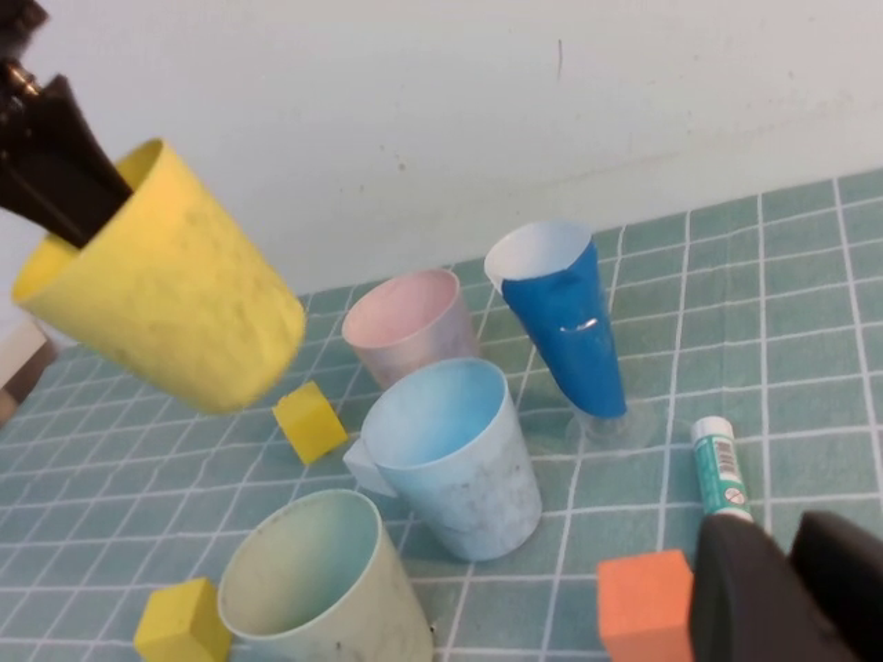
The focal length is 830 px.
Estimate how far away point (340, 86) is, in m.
0.595
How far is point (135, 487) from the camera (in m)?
0.594
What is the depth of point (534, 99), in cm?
56.2
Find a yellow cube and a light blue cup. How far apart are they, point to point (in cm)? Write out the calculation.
Yellow cube: pixel (308, 419), depth ~ 52.0 cm
Light blue cup: pixel (443, 440), depth ~ 42.4 cm
Difference in the image plane ~ 8.3 cm
Depth difference = 52.0 - 42.4 = 9.6 cm
Distance = sqrt(difference in the image plane**2 + depth difference**2) = sqrt(8.3**2 + 9.6**2) = 12.7 cm
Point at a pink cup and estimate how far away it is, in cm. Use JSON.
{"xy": [381, 330], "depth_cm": 50.4}
